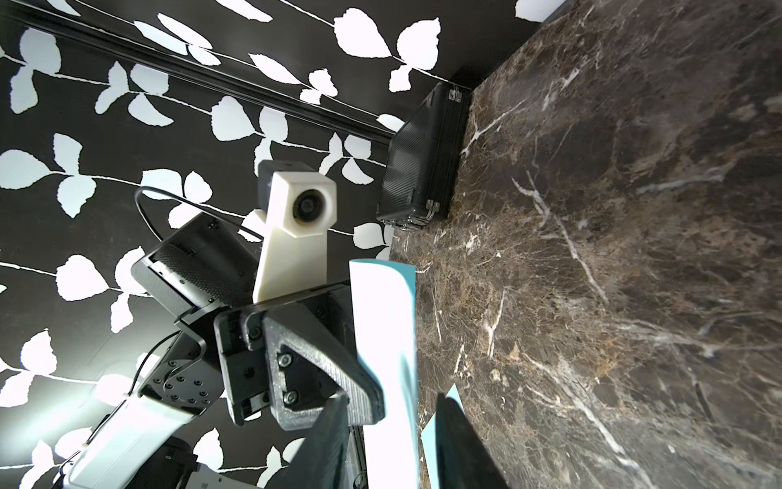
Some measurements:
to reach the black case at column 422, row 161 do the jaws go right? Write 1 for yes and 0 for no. 1
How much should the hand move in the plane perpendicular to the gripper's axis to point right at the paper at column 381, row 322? Left by 0.3 centimetres, up by 1.2 centimetres.
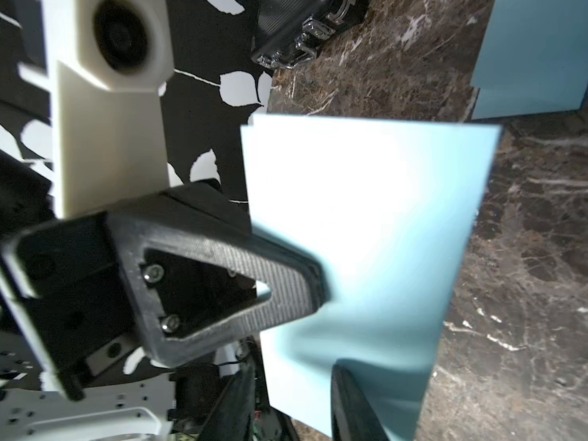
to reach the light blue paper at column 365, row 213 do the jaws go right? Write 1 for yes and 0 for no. 1
